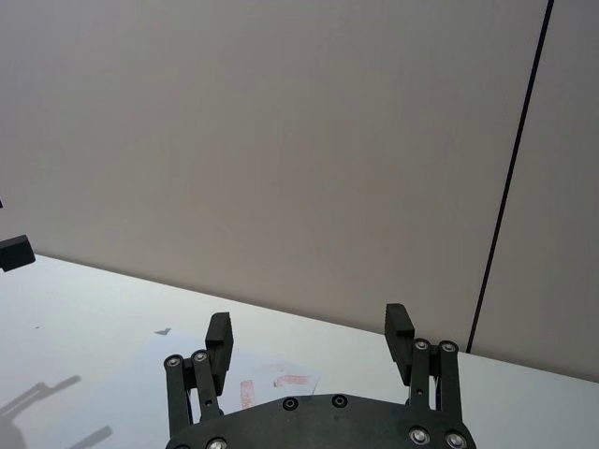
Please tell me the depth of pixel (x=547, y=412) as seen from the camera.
35.5 cm
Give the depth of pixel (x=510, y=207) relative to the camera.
35.7 cm
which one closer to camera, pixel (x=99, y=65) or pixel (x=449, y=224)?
Pixel (x=449, y=224)
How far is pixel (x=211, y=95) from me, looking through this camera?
41.7 cm
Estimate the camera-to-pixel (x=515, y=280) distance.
38.3 cm
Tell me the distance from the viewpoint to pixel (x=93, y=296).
51.4 cm
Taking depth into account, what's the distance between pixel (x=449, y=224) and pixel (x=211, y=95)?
29.7 cm
